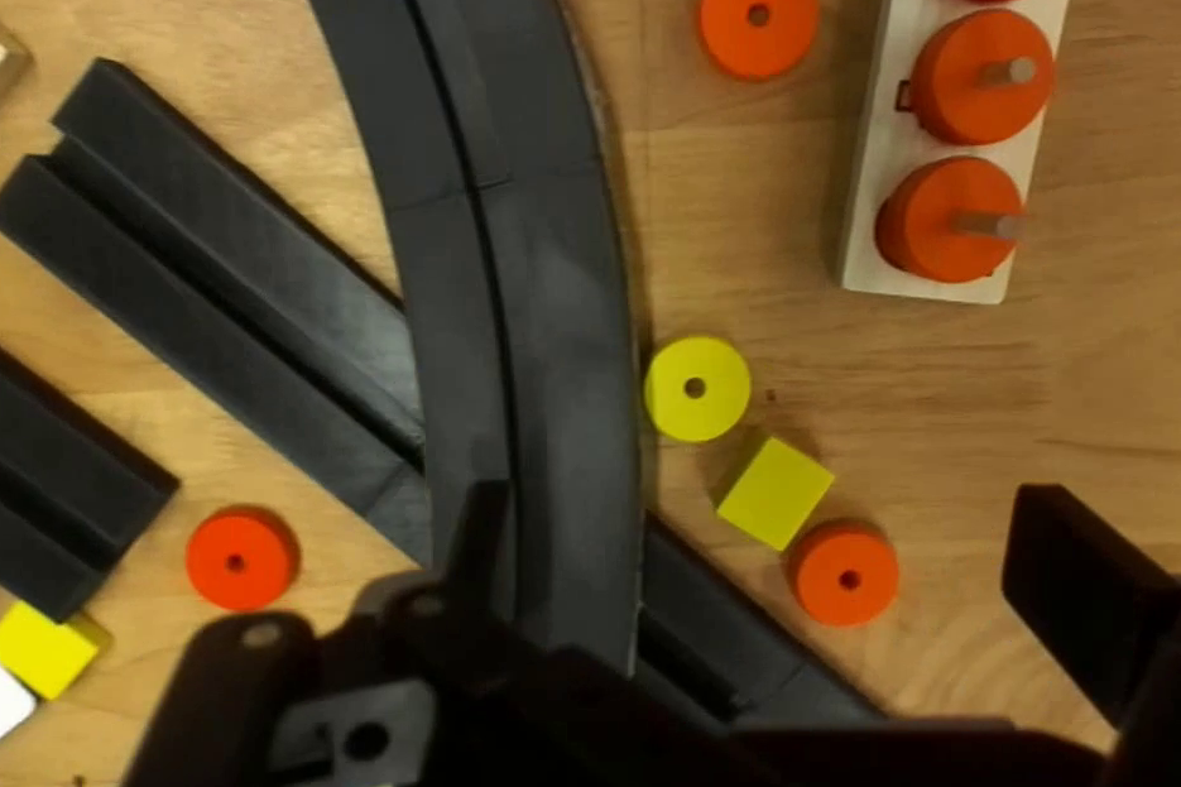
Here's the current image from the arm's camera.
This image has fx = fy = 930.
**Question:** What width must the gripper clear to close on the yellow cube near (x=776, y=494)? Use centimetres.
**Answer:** roughly 2.9 cm

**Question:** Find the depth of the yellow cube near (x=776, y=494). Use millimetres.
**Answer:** roughly 317 mm

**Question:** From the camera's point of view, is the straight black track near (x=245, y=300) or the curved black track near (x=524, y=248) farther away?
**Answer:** the straight black track

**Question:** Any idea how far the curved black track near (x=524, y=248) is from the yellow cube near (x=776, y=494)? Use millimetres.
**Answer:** roughly 123 mm

